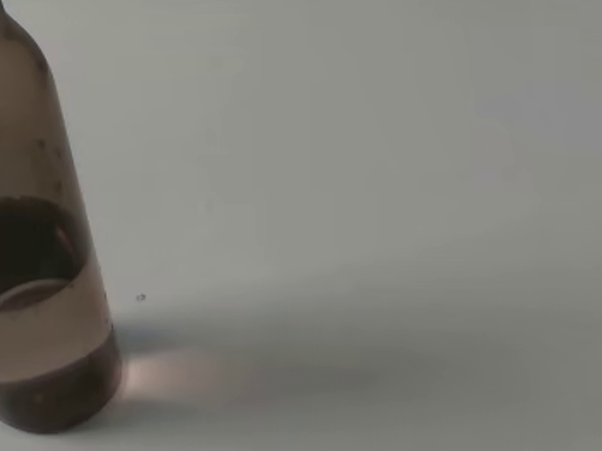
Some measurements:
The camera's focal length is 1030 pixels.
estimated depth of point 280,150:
53 cm
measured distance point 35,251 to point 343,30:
30 cm
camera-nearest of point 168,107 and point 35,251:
point 35,251
